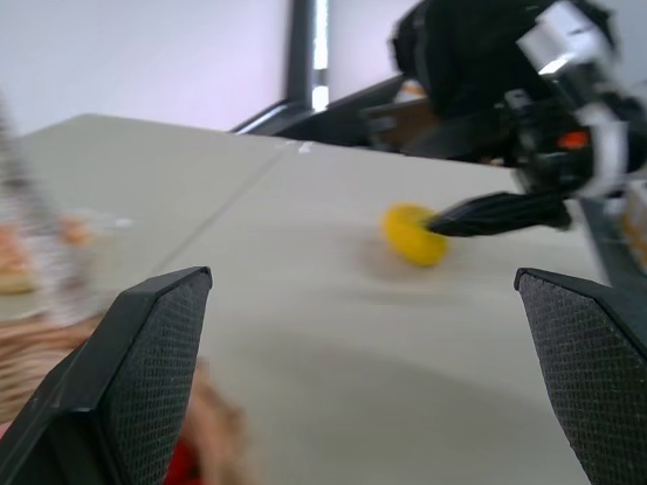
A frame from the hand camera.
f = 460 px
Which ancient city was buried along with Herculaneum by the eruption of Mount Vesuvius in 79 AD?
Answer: Pompeii.
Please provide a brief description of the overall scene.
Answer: Two dark gripper fingers frame a pale tabletop, on which a blurred yellow object rests near a second, black and white robotic arm. A brown woven basket is partly visible at the lower left, and a pale wall stands in the background.
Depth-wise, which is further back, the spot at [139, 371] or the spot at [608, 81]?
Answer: spot at [608, 81]
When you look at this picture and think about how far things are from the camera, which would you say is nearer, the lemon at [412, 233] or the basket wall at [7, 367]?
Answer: basket wall
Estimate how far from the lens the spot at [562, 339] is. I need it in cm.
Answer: 8.4
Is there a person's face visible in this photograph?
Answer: No, there is not.
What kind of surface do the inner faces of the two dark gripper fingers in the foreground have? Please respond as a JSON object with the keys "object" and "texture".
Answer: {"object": "gripper fingers", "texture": "fine grid-like texture"}
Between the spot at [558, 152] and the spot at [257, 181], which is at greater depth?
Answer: spot at [257, 181]
